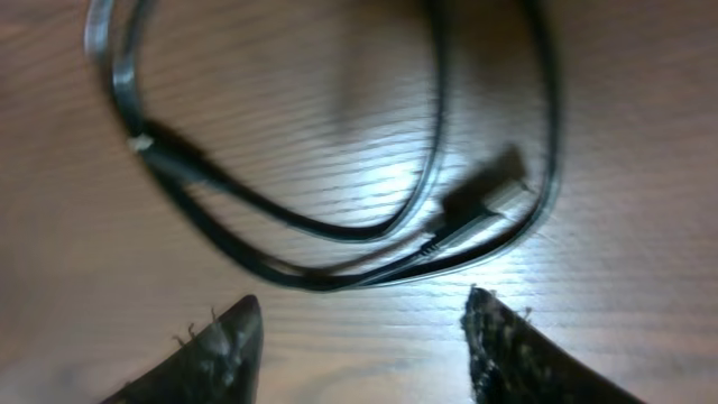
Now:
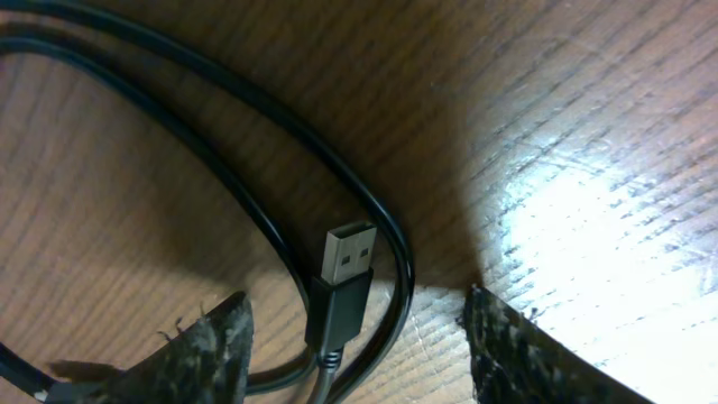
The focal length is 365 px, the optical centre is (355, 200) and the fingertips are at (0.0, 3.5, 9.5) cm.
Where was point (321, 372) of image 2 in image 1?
[414, 255]
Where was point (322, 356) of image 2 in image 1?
[434, 246]
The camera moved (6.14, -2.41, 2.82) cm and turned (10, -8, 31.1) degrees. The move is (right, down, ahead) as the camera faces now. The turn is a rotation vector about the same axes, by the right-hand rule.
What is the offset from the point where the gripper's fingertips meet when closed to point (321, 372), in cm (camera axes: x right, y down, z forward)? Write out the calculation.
Same point in image 1: (414, 255)
Lens distortion: small
Corrected for the turn = (414, 255) rotated by (-10, 8, -31.1) degrees = (508, 267)
Shift in x = 508 - 321 = 187 px
Pixels from centre = 508 - 355 = 153 px
Depth = (focal length * move right - pixels from centre * move ahead) / shift = (365 * 6.14 - 153 * 2.82) / 187 = (2241.1 - 431.46) / 187 = 1809.64 / 187 = 9.7 cm
Right of the camera = (x - centre x) * depth / focal length = (321 - 355) * 9.7 / 365 = -0.9 cm
Down from the camera = (y - centre y) * depth / focal length = (372 - 200) * 9.7 / 365 = 4.6 cm
From the fingertips = (right, down, depth) - fingertips = (-0.9, 4.6, 9.7) - (0.0, 3.5, 9.5) = (-0.9, 1.1, 0.2) cm
Between the fingers? maybe
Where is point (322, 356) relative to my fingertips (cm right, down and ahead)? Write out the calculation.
Same point in image 1: (434, 246)
Lens distortion: small
Corrected for the turn = (434, 246) rotated by (-10, 8, -31.1) degrees = (521, 247)
Shift in x = 521 - 322 = 199 px
Pixels from centre = 521 - 355 = 166 px
Depth = (focal length * move right - pixels from centre * move ahead) / shift = (365 * 6.14 - 166 * 2.82) / 199 = (2241.1 - 468.12) / 199 = 1772.98 / 199 = 8.9 cm
Right of the camera = (x - centre x) * depth / focal length = (322 - 355) * 8.9 / 365 = -0.8 cm
Down from the camera = (y - centre y) * depth / focal length = (356 - 200) * 8.9 / 365 = 3.8 cm
From the fingertips = (right, down, depth) - fingertips = (-0.8, 3.8, 8.9) - (0.0, 3.5, 9.5) = (-0.8, 0.3, -0.6) cm
Between the fingers? yes
